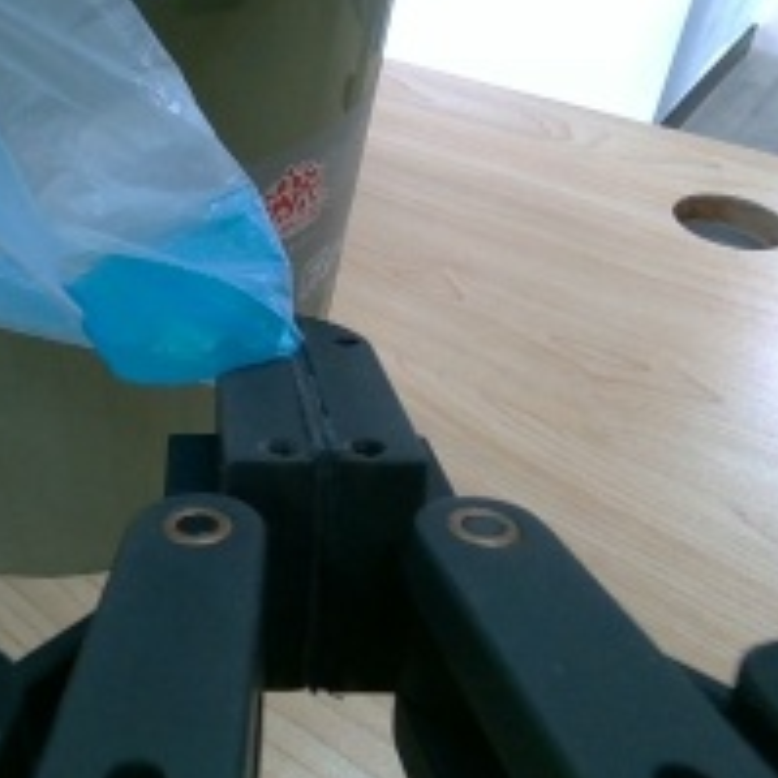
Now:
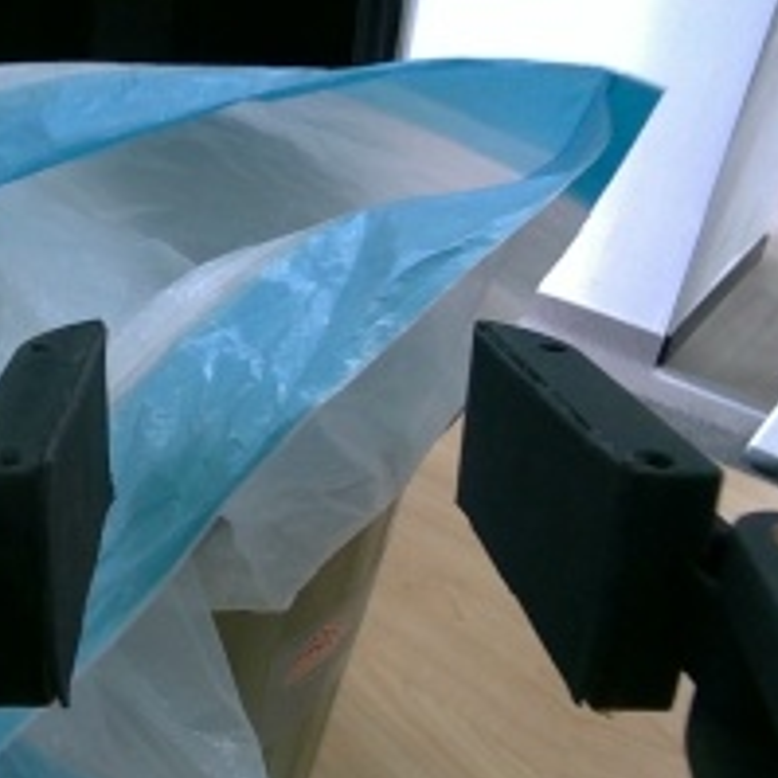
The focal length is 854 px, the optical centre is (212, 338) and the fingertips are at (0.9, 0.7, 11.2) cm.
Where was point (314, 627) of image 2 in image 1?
[287, 159]
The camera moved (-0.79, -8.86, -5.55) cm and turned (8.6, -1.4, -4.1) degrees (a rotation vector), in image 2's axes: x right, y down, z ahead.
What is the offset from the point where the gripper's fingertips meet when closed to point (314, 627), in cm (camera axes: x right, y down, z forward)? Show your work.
Same point in image 1: (287, 159)
Lens distortion: small
Without the rotation = (287, 159) rotated by (-8.6, 1.4, 4.1) degrees = (314, 296)
Parallax in y = 296 - 627 = -331 px
Pixels from centre = 296 - 338 = -42 px
Depth = (focal length * move down - pixels from centre * move ahead) / parallax = (854 * (-8.86) - (-42) * (-5.55)) / (-331) = (-7566.44 - 233.1) / (-331) = -7799.54 / (-331) = 23.6 cm
Right of the camera = (x - centre x) * depth / focal length = (314 - 212) * 23.6 / 854 = 2.8 cm
Down from the camera = (y - centre y) * depth / focal length = (627 - 338) * 23.6 / 854 = 8.0 cm
Offset = (right, down, depth) - fingertips = (2.8, 8.0, 23.6) - (0.9, 0.7, 11.2) = (1.9, 7.3, 12.4) cm
Between the fingers? no
